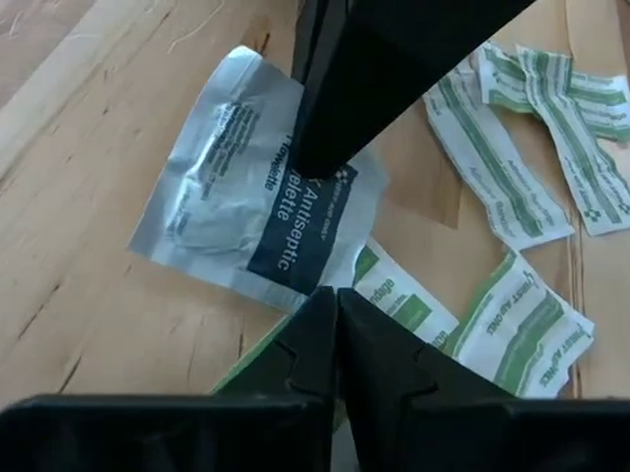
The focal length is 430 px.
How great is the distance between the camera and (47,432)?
33mm

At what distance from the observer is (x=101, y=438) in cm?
3.4

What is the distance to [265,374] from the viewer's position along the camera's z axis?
2.46 inches

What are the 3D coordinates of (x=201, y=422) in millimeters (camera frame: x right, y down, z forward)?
(-9, 15, 34)

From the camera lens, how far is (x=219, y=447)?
0.114ft

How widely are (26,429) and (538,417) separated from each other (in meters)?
0.04

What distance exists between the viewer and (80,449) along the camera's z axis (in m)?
0.03

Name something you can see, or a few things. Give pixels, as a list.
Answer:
- antiseptic packet (326, 278)
- dark blue label (297, 234)

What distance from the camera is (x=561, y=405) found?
0.04m

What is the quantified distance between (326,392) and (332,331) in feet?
0.08

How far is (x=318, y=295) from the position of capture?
0.10m

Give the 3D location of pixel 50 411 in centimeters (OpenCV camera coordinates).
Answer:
(-2.1, 1.4, 3.3)

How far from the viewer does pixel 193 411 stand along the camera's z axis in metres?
0.03

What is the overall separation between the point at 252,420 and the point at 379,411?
0.132 feet
